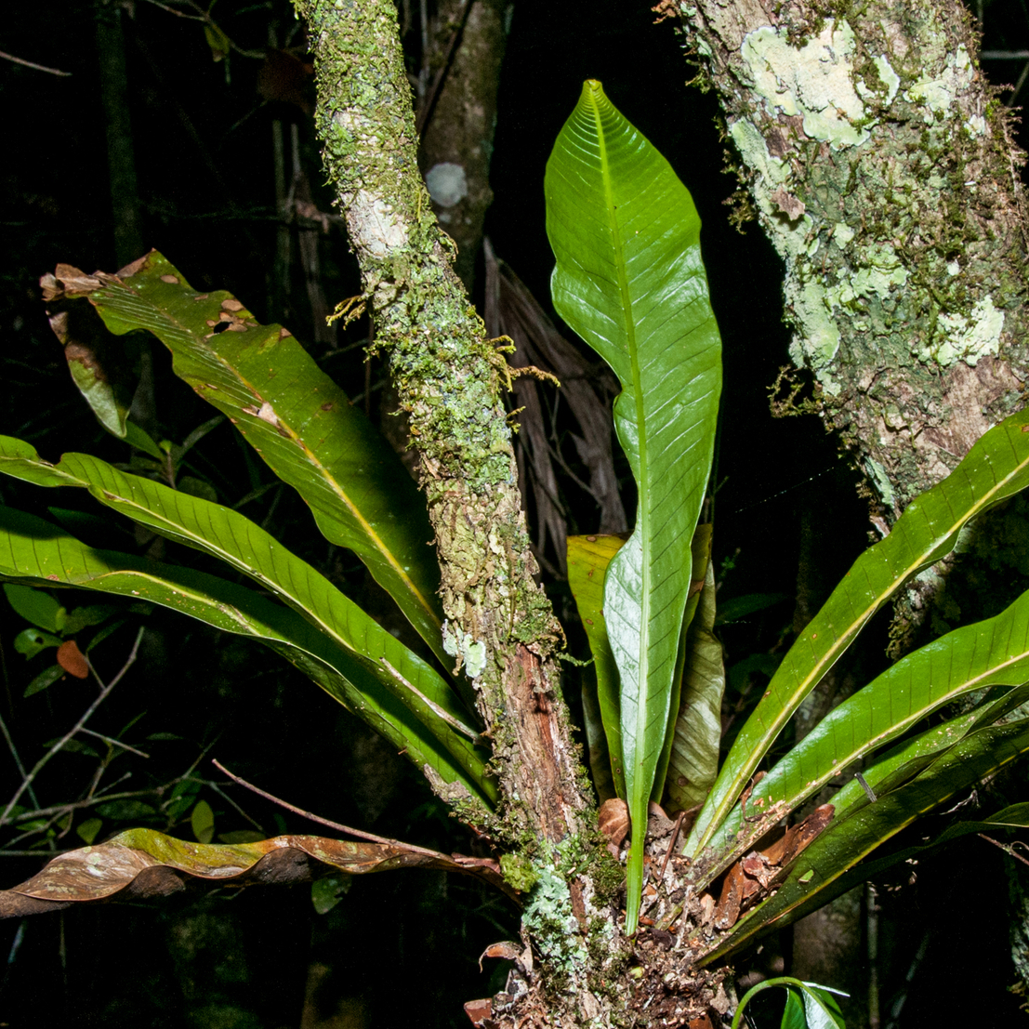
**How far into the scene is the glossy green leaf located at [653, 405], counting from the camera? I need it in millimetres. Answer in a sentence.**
From where the picture was taken, the glossy green leaf located at [653, 405] is about 753 mm away.

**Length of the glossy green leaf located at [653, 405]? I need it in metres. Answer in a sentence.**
The longest side of the glossy green leaf located at [653, 405] is approximately 0.502 m.

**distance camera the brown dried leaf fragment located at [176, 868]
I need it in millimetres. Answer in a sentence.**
The depth of the brown dried leaf fragment located at [176, 868] is 660 mm.

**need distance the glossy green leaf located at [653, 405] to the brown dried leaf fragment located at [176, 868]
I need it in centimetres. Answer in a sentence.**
The distance of the glossy green leaf located at [653, 405] from the brown dried leaf fragment located at [176, 868] is about 37.4 cm.

